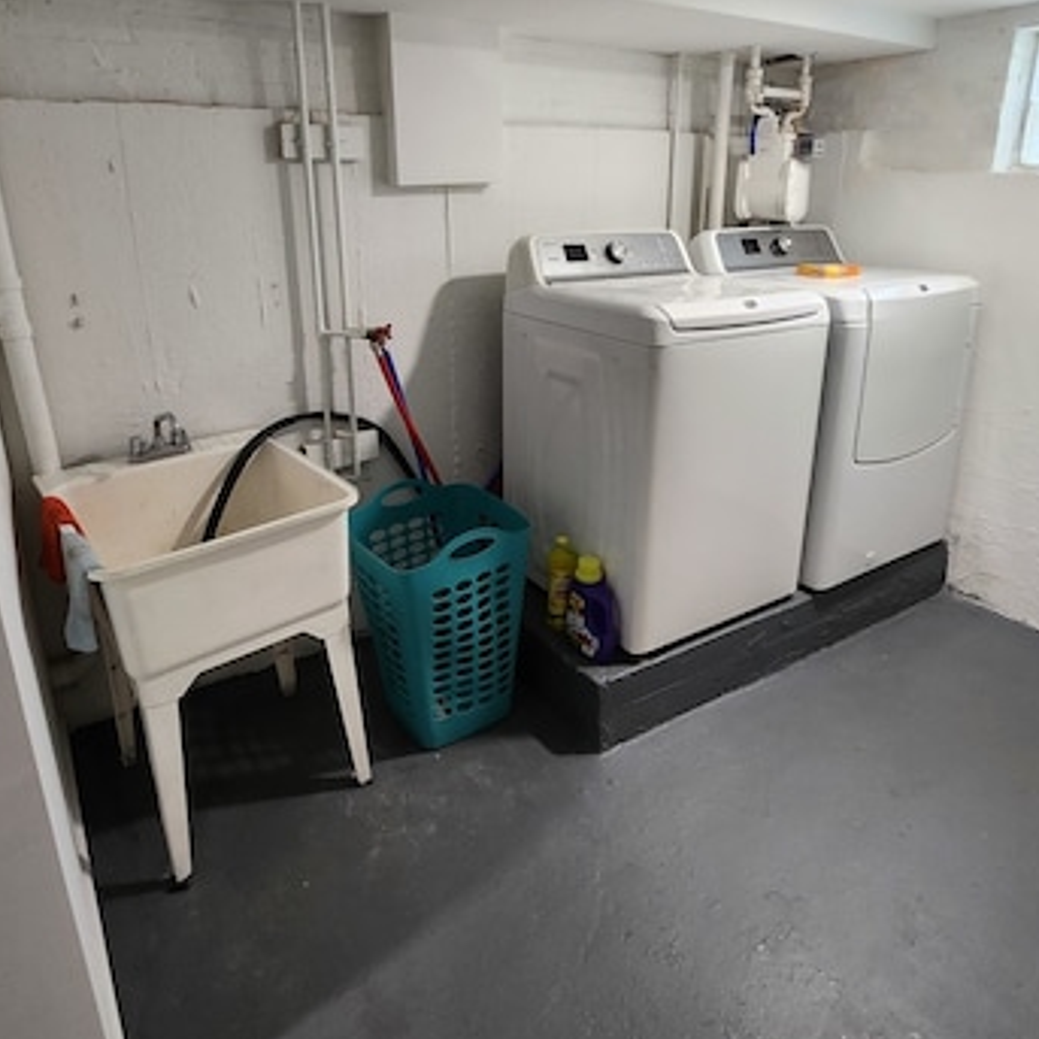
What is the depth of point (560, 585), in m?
2.014
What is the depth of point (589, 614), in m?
1.923
